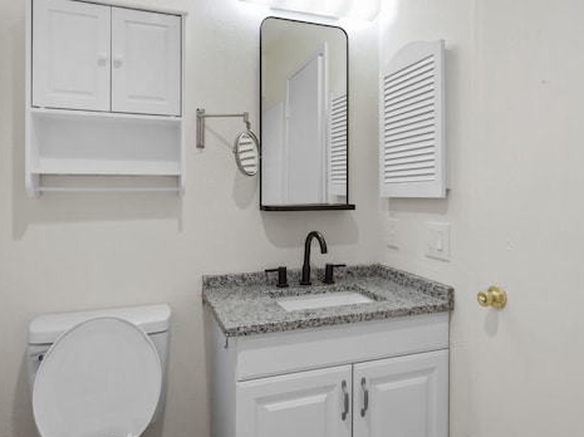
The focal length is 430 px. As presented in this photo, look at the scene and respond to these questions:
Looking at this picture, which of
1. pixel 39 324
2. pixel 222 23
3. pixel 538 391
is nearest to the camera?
pixel 538 391

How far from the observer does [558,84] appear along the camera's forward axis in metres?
1.14

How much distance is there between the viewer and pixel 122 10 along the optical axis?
1.55m

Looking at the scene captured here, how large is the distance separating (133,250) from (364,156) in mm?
1129

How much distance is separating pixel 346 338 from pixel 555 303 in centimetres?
66

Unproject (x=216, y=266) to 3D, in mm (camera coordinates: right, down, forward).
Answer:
(-322, 206, 1877)

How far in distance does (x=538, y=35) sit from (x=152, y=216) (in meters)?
1.50

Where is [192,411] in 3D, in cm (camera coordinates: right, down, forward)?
(-42, 81, 186)

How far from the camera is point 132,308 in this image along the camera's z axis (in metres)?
1.73

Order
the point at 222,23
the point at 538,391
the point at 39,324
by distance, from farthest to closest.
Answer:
the point at 222,23 → the point at 39,324 → the point at 538,391

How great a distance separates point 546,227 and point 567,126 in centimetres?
29

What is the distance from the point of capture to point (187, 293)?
1.83 metres

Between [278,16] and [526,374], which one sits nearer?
[526,374]

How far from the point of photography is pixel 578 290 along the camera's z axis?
3.69 feet

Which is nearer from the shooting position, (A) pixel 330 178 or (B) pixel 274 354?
(B) pixel 274 354

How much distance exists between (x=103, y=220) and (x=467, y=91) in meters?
1.46

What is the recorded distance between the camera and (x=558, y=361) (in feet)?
3.90

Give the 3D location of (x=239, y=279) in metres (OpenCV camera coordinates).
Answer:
(-0.23, 0.26, 1.90)

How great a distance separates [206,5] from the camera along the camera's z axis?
180cm

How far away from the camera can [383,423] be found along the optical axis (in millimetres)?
1546

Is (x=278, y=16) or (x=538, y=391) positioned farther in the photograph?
(x=278, y=16)

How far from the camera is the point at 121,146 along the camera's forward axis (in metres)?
1.70

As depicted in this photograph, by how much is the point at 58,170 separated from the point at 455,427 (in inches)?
69.0
